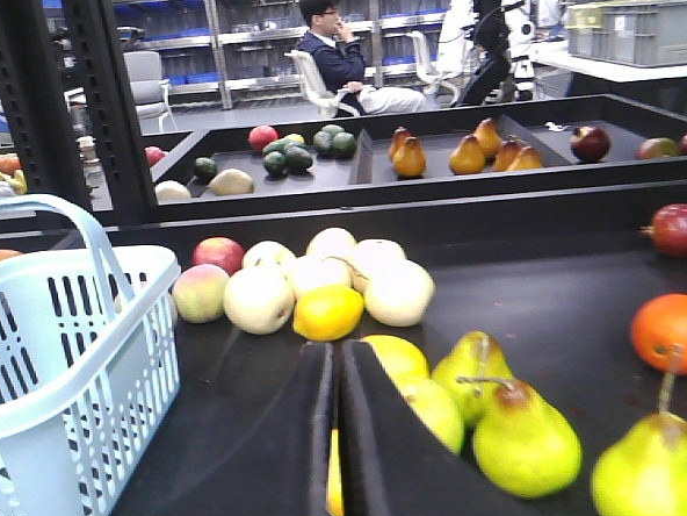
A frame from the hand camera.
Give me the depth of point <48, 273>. About 59 centimetres.
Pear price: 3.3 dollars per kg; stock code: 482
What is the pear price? The pear price is 3.3 dollars per kg.
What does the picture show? A gripper reaches over a black display of assorted fruit next to a light blue basket, with a person seated in the background.
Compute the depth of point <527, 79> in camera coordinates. About 228 centimetres.
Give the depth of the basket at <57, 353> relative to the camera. About 62 centimetres.
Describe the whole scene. Assorted fruit, including green-yellow pears, pale round fruit and an orange one, lies on a black surface beside a light blue plastic basket. Behind it, a black display rack holds more fruit in sections. Farther back, a person sits on a chair in front of metal shelves.
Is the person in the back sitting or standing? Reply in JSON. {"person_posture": "sitting"}
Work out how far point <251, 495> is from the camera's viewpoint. About 7 centimetres.
